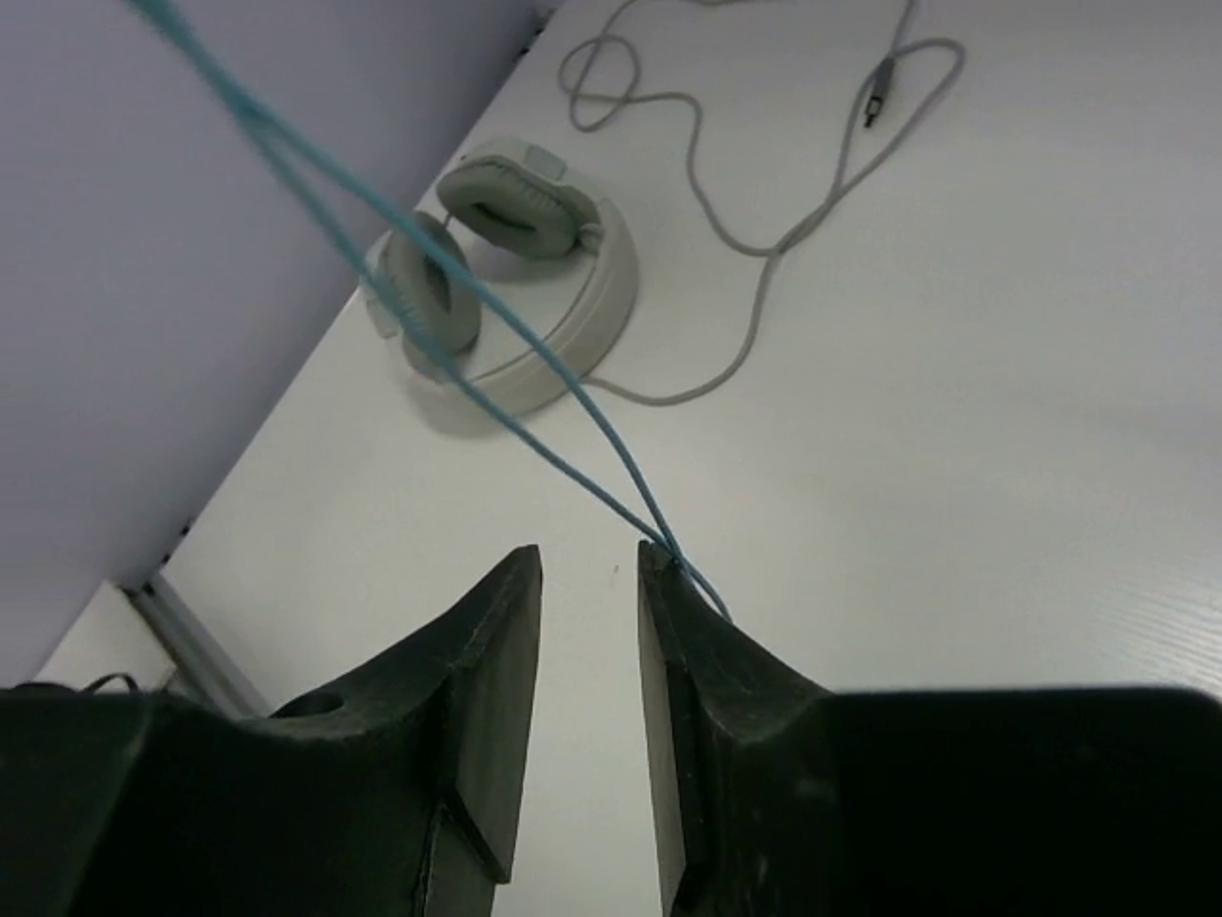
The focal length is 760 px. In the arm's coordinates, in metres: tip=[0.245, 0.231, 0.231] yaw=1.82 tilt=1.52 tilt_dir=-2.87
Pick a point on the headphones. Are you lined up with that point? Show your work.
Headphones: at (510, 190)
Where the gripper would land if it went straight down: (869, 785)
Error right in the picture ≈ -0.131 m
Error up in the picture ≈ 0.368 m
Picture right, in the arm's axes = (cos(yaw), sin(yaw)) = (cos(1.82), sin(1.82)) = (-0.247, 0.969)
Picture up, in the arm's axes = (-sin(yaw), cos(yaw)) = (-0.969, -0.247)
Move = error right × picture right + error up × picture up = -0.131 × (-0.247, 0.969) + 0.368 × (-0.969, -0.247) = (-0.324, -0.218) m
Target = tip + move = (0.245, 0.231) + (-0.324, -0.218) = (-0.079, 0.013) m
Distance to move = √((-0.324)² + (-0.218)²) = 0.391 m
Lined up (within 0.02 m)? 0.391 ≥ 0.02, so no
